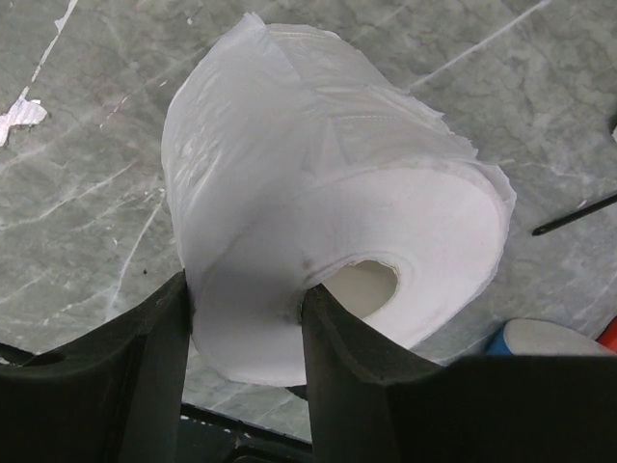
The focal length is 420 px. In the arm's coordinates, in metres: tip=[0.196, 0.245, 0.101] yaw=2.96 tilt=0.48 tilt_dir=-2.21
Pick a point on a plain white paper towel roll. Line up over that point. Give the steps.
Plain white paper towel roll: at (325, 177)
Where the gripper would land: (246, 282)
Gap right in the image: about 0.014 m
Gap up in the image: about 0.048 m
Image right, in the arm's axes = (cos(yaw), sin(yaw)) = (cos(2.96), sin(2.96)) = (-0.984, 0.181)
Image up, in the arm's axes = (-sin(yaw), cos(yaw)) = (-0.181, -0.984)
Move = gap right * image right + gap up * image up = 0.014 * (-0.984, 0.181) + 0.048 * (-0.181, -0.984) = (-0.022, -0.045) m
New position = tip + move = (0.196, 0.245) + (-0.022, -0.045) = (0.174, 0.200) m
Distance to move = sqrt((-0.022)^2 + (-0.045)^2) = 0.050 m
Lined up to begin with (within 0.02 m)? 0.050 >= 0.02, so no
